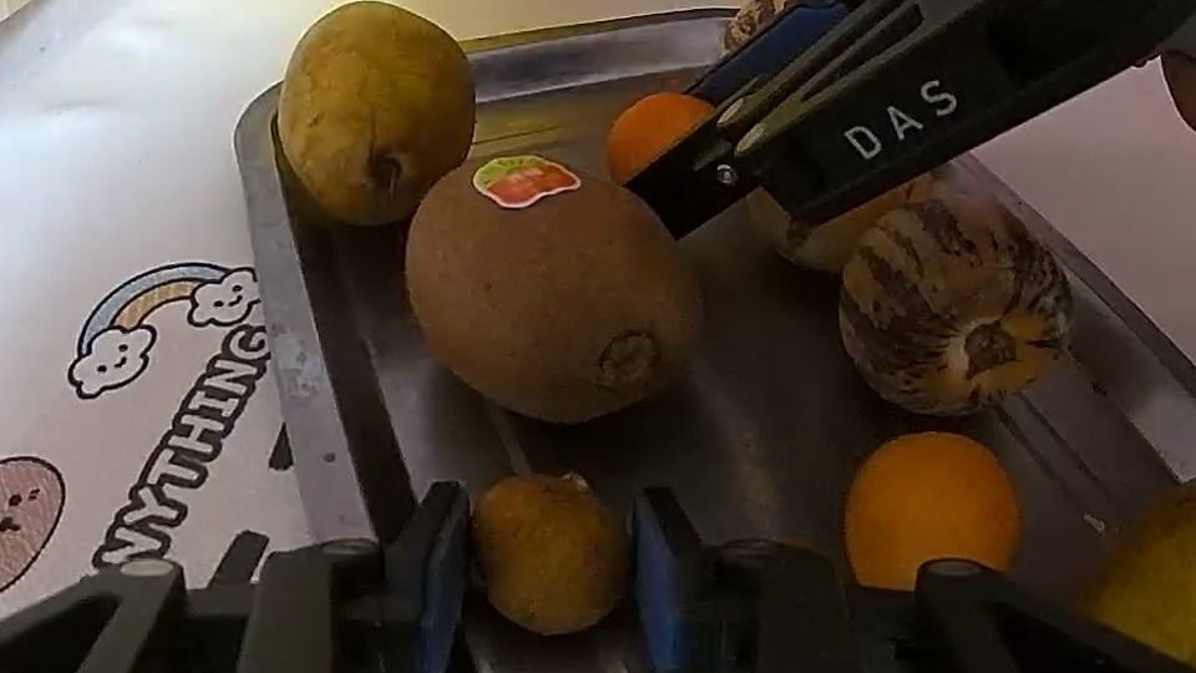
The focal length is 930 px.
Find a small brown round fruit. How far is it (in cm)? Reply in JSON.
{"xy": [548, 545], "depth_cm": 14.3}
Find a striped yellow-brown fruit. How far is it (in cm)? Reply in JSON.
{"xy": [957, 303], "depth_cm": 17.2}
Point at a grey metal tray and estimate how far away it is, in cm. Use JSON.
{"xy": [770, 426], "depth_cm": 19.7}
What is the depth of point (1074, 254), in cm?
22.3
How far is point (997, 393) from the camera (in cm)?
18.3
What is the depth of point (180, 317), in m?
0.22
